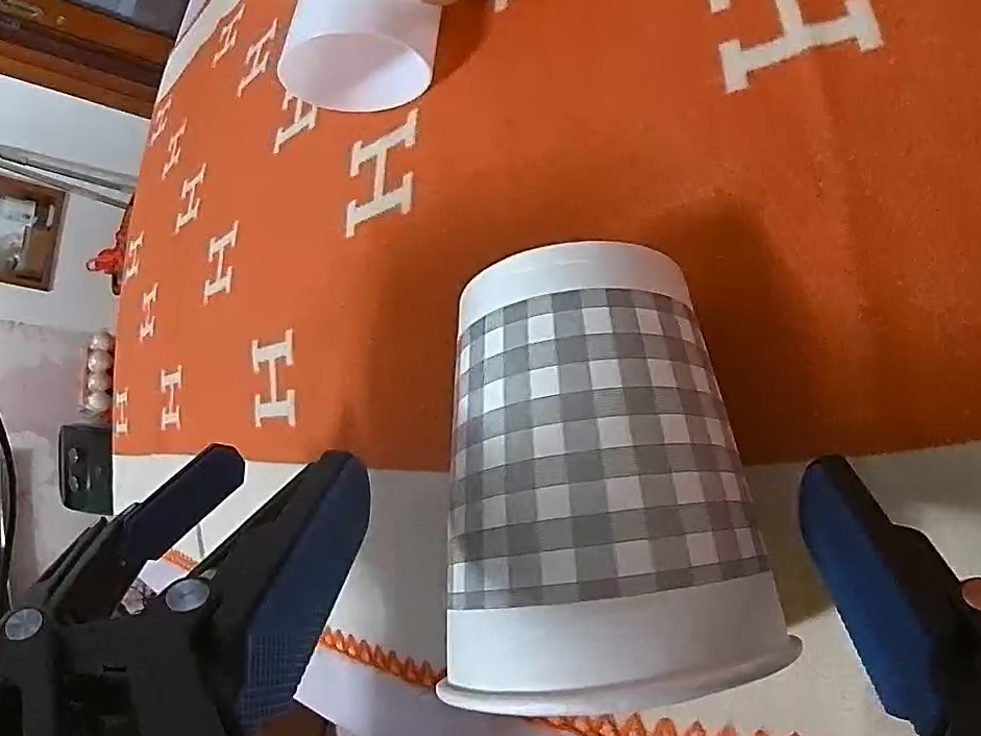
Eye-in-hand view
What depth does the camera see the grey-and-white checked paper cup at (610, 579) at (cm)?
Around 9.4 centimetres

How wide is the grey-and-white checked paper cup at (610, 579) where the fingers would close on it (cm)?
Around 5.4 centimetres

